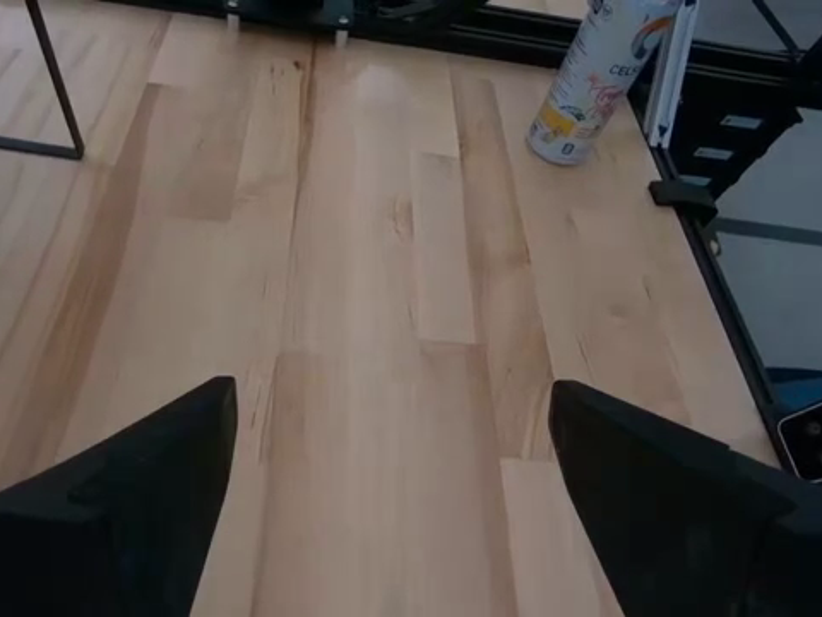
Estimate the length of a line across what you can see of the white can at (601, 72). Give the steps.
True span ≈ 5.5 cm
Opposite edges: (568, 51), (628, 89)
Apparent span = √((628 - 568)² + (89 - 51)²) = 71 px
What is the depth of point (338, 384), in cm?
34.5
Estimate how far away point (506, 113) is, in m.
0.530
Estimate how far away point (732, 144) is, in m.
0.649
